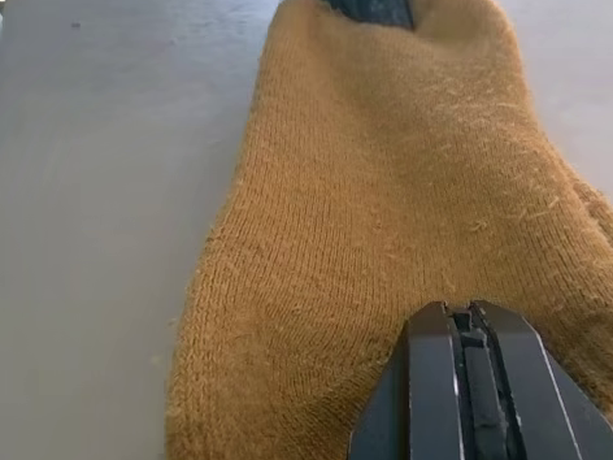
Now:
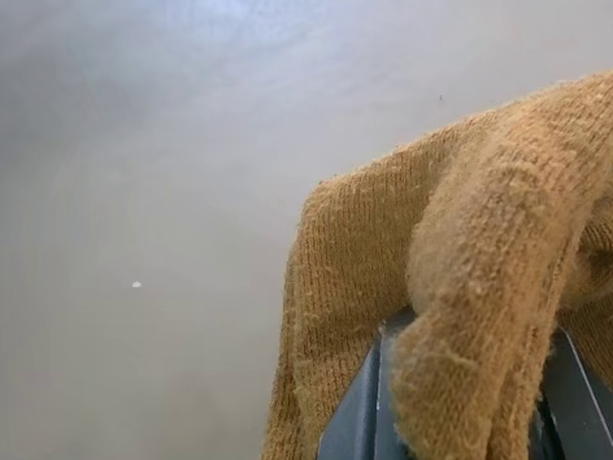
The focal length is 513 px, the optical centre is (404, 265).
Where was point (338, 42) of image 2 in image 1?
[536, 42]
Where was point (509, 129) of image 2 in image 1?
moved
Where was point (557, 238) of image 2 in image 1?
moved
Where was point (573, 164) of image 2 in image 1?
moved
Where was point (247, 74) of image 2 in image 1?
hidden
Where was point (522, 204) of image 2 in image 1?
moved
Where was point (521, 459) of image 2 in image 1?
moved
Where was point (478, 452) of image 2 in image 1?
moved
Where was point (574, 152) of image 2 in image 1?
moved
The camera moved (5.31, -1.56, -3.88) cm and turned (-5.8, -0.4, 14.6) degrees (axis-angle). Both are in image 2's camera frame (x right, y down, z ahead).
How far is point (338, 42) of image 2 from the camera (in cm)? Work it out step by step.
In image 1: (536, 42)
Lens distortion: small
Without the rotation = (536, 42) rotated by (5.8, 0.4, -14.6) degrees = (476, -51)
Disparity in x = 476 - 338 = 138 px
Pixels from centre = 476 - 404 = 72 px
Depth = (focal length * move right - pixels from centre * move ahead) / disparity = (513 * 5.31 - 72 * (-3.88)) / 138 = (2724.03 - (-279.36)) / 138 = 3003.39 / 138 = 21.8 cm
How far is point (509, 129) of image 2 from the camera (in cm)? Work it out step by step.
In image 1: it moved, so can't triangulate
Depth ≈ 7.1 cm
